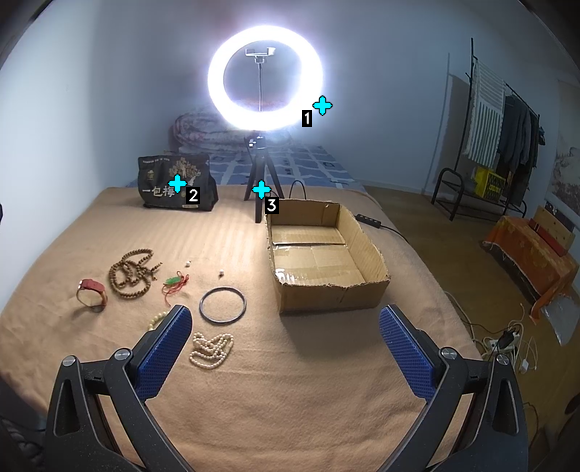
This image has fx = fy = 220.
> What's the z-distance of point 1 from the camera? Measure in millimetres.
1508
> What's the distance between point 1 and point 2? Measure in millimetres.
1461
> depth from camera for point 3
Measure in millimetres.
530
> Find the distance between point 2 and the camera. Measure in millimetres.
533
